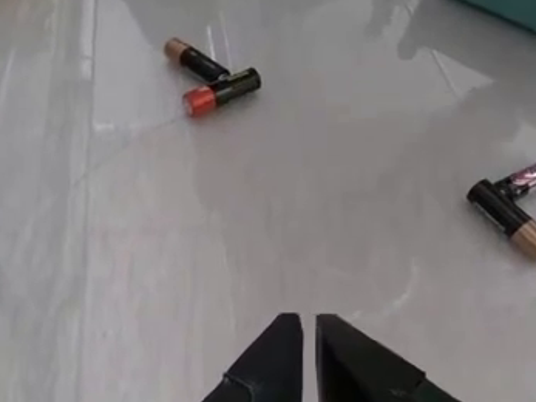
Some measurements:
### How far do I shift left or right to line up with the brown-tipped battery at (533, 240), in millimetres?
That's 123mm right.

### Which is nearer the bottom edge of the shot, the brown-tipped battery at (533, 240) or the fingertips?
The fingertips are closer to the bottom edge than the brown-tipped battery at (533, 240).

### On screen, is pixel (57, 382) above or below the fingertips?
Pixel (57, 382) appears below the fingertips in the photo.

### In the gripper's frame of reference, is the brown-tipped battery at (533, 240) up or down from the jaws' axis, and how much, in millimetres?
You'd move 25mm down.

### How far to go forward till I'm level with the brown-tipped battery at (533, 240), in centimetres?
Approx. 13.2cm.

